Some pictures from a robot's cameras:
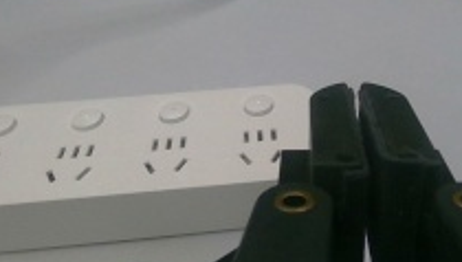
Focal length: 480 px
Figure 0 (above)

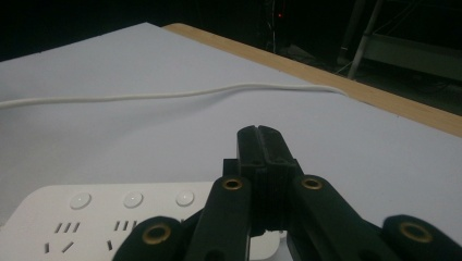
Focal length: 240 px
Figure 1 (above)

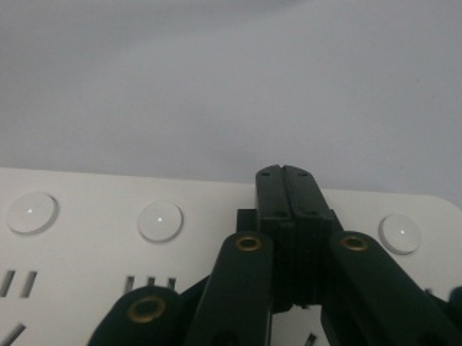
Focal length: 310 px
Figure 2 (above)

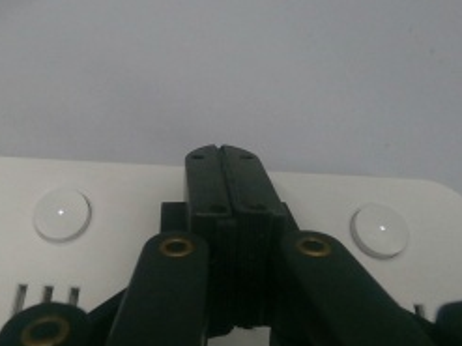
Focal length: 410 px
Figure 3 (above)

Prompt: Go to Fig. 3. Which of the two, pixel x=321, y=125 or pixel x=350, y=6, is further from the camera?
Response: Pixel x=350, y=6.

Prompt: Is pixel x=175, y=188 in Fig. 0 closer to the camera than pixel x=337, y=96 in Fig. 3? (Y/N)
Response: N.

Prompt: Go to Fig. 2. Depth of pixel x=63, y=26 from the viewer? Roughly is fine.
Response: Approximately 0.20 m.

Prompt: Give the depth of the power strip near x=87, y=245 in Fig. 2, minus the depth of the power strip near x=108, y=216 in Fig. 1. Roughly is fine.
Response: -0.08 m.

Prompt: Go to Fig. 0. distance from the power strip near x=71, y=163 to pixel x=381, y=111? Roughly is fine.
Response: Approximately 0.17 m.

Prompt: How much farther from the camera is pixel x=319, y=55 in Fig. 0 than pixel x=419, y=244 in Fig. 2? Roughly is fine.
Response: 0.21 m.

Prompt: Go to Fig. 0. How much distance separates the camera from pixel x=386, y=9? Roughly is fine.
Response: Approximately 0.36 m.

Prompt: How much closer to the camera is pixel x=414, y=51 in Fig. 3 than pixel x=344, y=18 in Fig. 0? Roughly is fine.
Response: 0.16 m.

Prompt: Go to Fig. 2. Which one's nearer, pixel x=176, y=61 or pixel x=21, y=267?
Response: Pixel x=21, y=267.

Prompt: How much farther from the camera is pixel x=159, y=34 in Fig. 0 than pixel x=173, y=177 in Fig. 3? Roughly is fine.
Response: 0.25 m.

